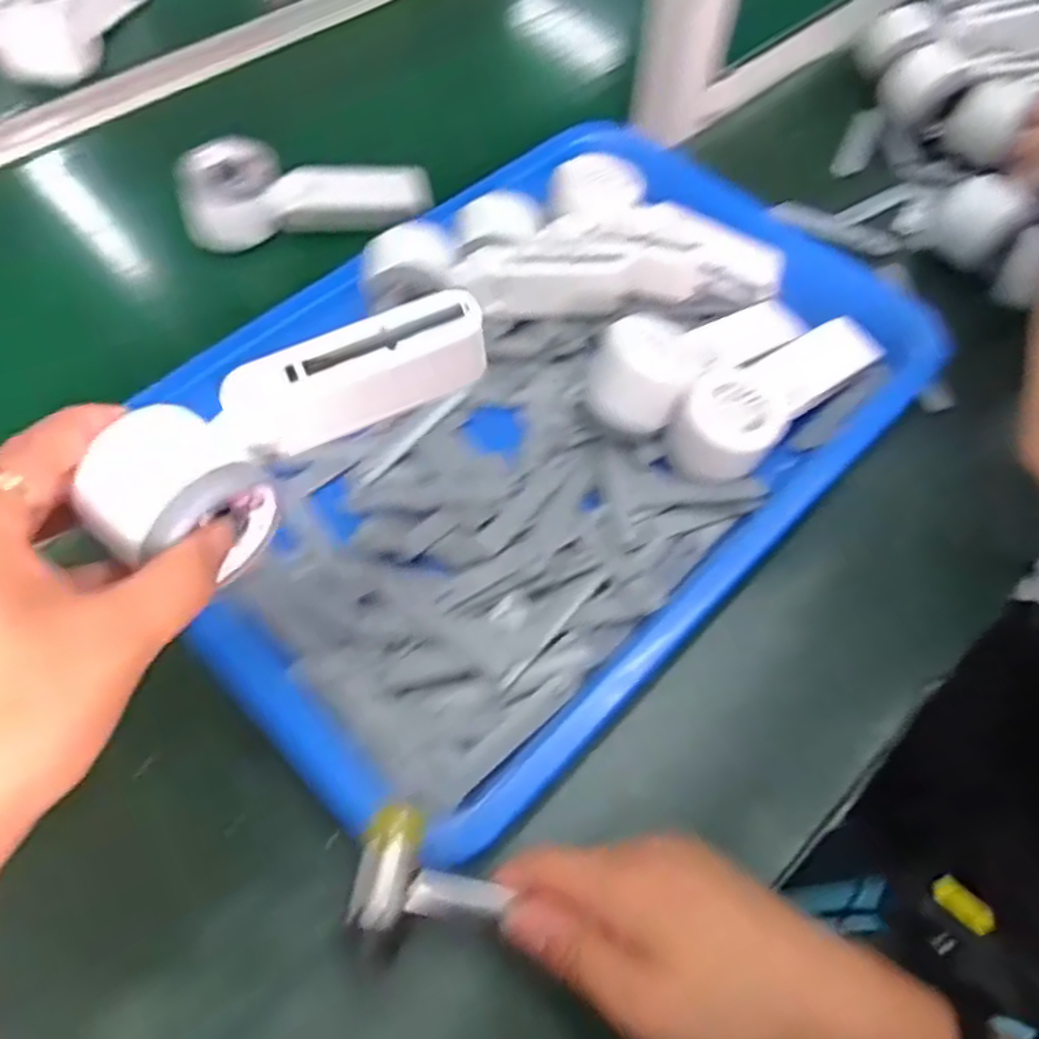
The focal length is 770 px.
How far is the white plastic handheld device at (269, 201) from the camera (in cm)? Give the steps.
Edges: (179, 209), (426, 172)
Actual size ~ 18.5 cm
Size in pixels = sqrt((426 - 179)**2 + (209 - 172)**2) = 250 px
Distance = focal length * actual size / size in pixels = 770 * 18.5 / 250 = 57.0 cm
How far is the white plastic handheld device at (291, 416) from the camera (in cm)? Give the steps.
Edges: (81, 526), (485, 358)
Actual size ~ 17.1 cm
Size in pixels = sqrt((485 - 81)**2 + (526 - 358)**2) = 438 px
Distance = focal length * actual size / size in pixels = 770 * 17.1 / 438 = 30.1 cm
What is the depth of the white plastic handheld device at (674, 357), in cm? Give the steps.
Edges: (598, 420), (773, 302)
Actual size ~ 13.2 cm
Size in pixels = sqrt((773 - 598)**2 + (420 - 302)**2) = 211 px
Distance = focal length * actual size / size in pixels = 770 * 13.2 / 211 = 48.2 cm
